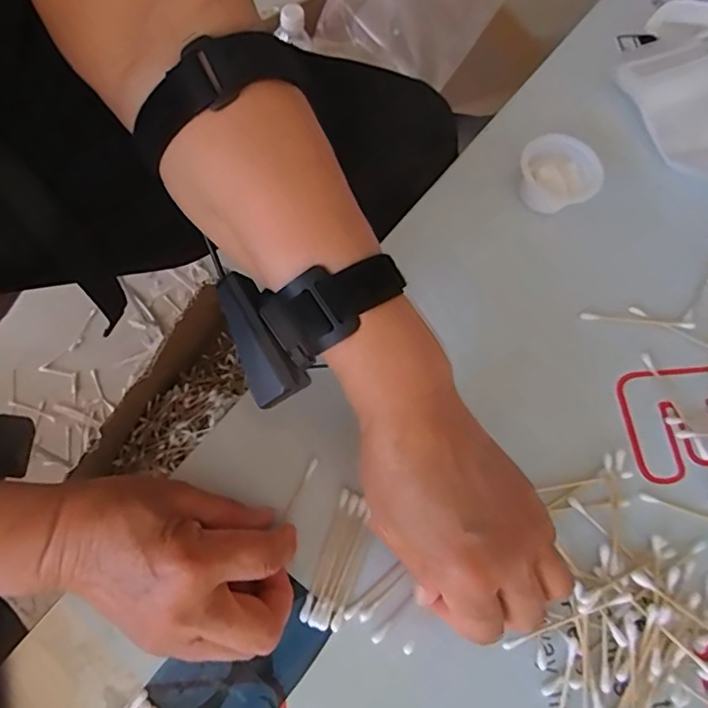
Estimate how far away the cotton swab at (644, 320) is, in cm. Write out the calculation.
Endpoints: (579, 314), (695, 325)
Actual span ≈ 7.6 cm
Span in pixels = sqrt((695 - 579)^2 + (325 - 314)^2) = 117 px
Focal length ≈ 560 px
Depth = focal length * actual span / span in pixels = 560 * 7.6 / 117 = 36.4 cm
